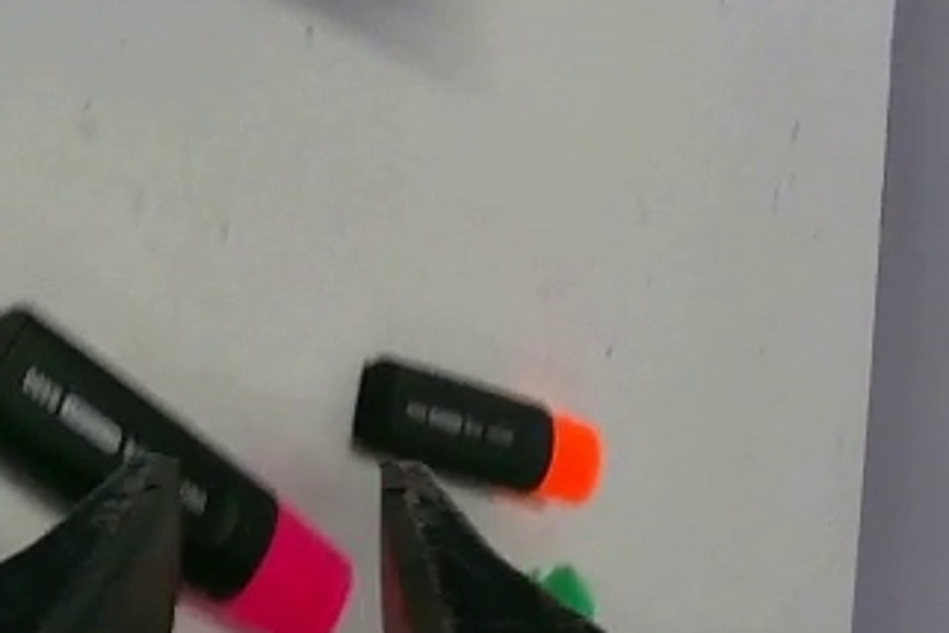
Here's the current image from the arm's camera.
<question>How far do I shift left or right to line up with the pink highlighter near x=75, y=412 (m)? Leave out the unit. Positive means right.</question>
<answer>-0.037</answer>
<question>What forward distance along the gripper's axis separates the fingertips from the pink highlighter near x=75, y=412 (m)? Leave out the unit.</question>
<answer>0.040</answer>
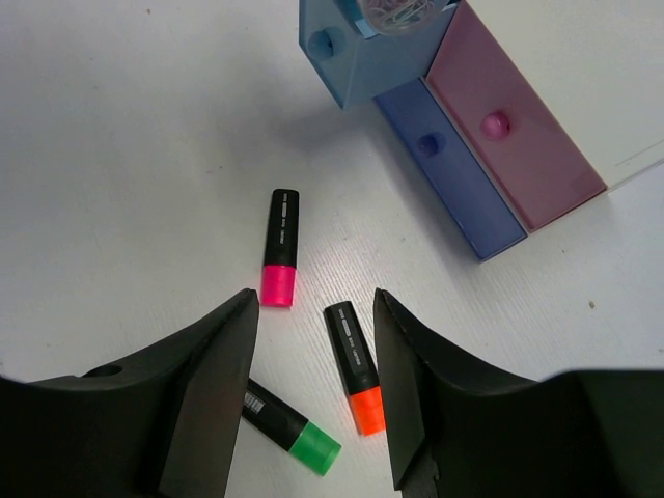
<question>How far do I shift left or right to line up with the orange highlighter near x=355, y=365 (m)? Leave out the unit. Count right as positive.</question>
<answer>+0.024</answer>
<question>What forward distance along the gripper's axis separates the fingertips from the orange highlighter near x=355, y=365 (m)? Leave out the unit.</question>
<answer>0.054</answer>
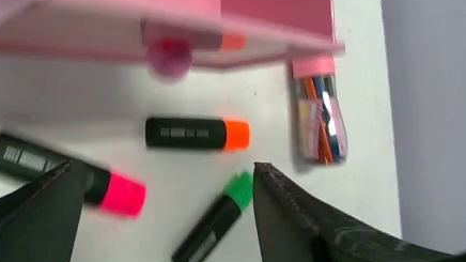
<question>How far do I shift left or right to line up with the pink-capped highlighter near x=27, y=157 (m)? Leave out the unit. Positive means right.</question>
<answer>-0.082</answer>
<question>What forward distance along the gripper's axis separates the fingertips from the pink-capped highlighter near x=27, y=157 (m)? Leave out the unit.</question>
<answer>0.053</answer>
